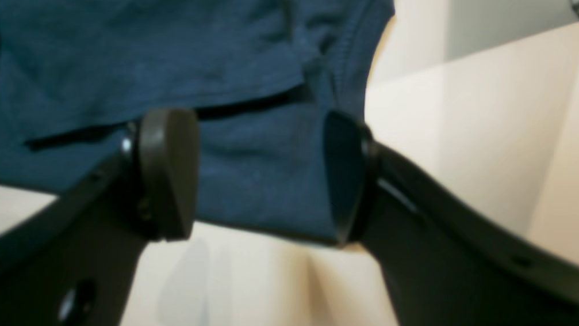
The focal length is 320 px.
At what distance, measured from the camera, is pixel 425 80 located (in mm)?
248

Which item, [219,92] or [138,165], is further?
[219,92]

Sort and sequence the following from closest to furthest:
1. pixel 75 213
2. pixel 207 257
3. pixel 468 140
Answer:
pixel 75 213 < pixel 207 257 < pixel 468 140

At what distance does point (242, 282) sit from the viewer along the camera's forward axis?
0.641 feet

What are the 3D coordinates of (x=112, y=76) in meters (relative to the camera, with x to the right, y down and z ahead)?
(-0.108, -0.053, 0.181)

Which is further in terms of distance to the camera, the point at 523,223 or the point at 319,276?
the point at 523,223

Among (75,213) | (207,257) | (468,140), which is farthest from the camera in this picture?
(468,140)

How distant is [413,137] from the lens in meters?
0.240

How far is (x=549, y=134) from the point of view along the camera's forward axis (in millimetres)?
277

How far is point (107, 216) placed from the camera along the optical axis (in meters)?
0.072

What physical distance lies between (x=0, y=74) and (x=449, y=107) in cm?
30.1

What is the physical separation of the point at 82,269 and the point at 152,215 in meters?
0.024

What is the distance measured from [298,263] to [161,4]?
19.1 cm

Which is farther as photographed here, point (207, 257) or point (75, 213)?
point (207, 257)

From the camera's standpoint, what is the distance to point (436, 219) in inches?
2.66

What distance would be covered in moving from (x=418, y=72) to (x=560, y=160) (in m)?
0.143

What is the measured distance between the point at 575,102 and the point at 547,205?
96 mm

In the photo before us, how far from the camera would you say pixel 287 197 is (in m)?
0.205

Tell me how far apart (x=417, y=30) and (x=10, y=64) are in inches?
10.95

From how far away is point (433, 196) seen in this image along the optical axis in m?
0.074

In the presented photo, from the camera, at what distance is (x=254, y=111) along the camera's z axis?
0.675ft

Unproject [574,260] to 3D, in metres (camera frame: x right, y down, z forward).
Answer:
(0.224, 0.077, 0.270)

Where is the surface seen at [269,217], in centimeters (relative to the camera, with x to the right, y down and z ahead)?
(-1.3, 3.4, 20.0)
